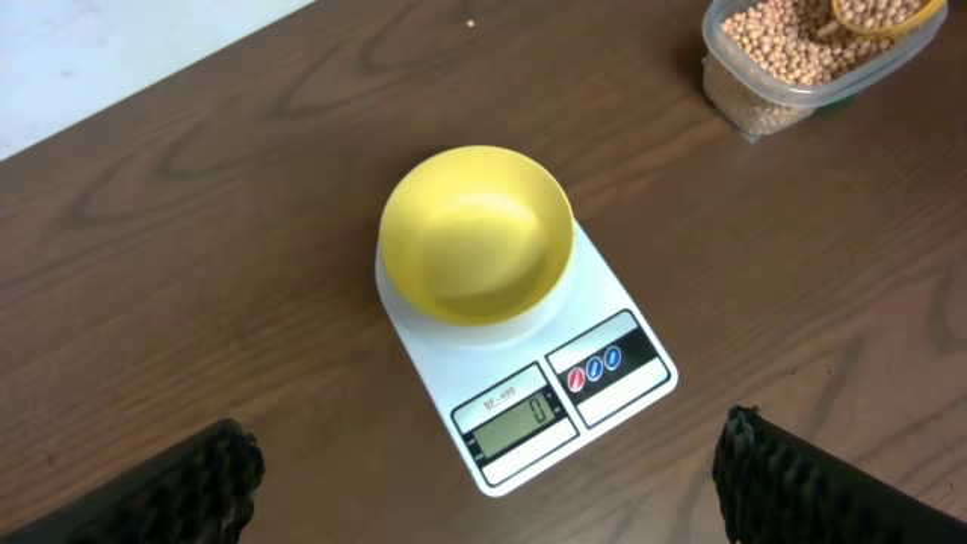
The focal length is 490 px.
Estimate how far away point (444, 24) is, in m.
0.47
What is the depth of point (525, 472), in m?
0.31
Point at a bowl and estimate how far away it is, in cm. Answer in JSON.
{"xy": [476, 233], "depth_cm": 33.9}
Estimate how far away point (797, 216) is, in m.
0.38
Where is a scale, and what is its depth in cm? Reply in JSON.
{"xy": [522, 408], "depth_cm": 32.4}
